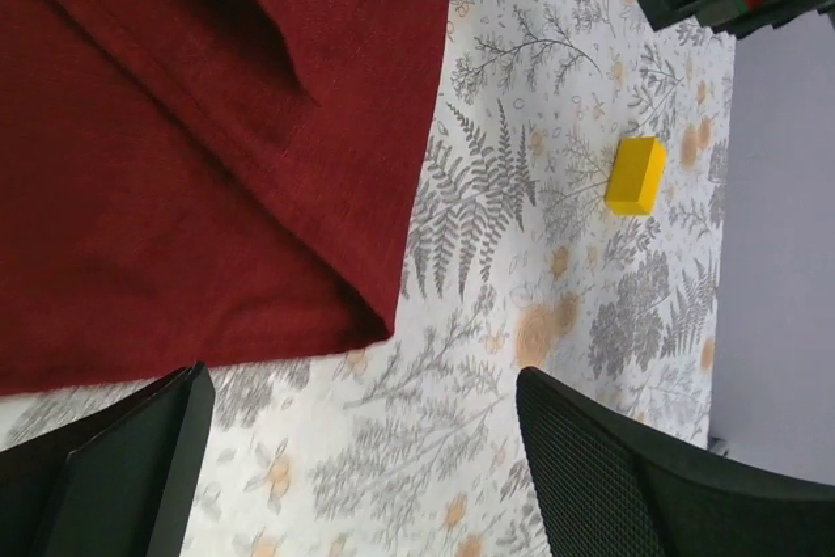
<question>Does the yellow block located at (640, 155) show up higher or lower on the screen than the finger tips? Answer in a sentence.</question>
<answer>The yellow block located at (640, 155) is higher in the picture.</answer>
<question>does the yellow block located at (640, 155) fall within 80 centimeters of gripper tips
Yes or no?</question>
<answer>Yes.</answer>
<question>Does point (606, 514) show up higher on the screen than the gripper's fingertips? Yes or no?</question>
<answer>No.</answer>
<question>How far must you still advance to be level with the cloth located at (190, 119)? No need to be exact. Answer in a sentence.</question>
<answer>Along the gripper's pointing direction, the cloth located at (190, 119) lies ahead of the fingertips by 8 centimeters.</answer>
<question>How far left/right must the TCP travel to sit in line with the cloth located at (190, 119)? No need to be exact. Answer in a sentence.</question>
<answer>Taken left-right from the claw, the cloth located at (190, 119) is located 5 centimeters to the left.</answer>
